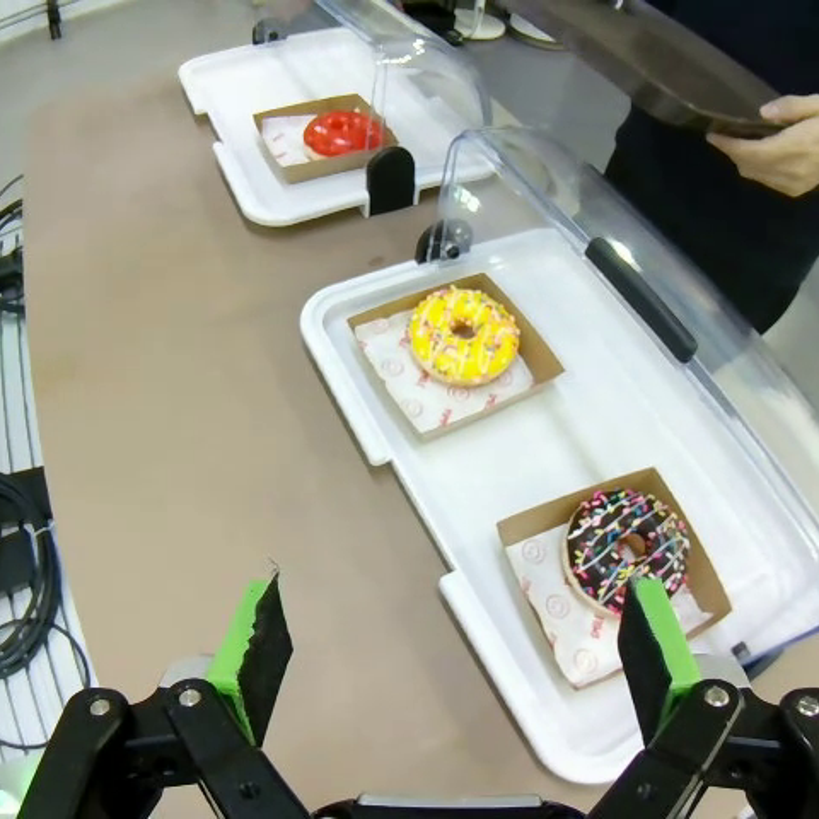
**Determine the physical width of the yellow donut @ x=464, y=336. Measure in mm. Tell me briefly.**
94 mm

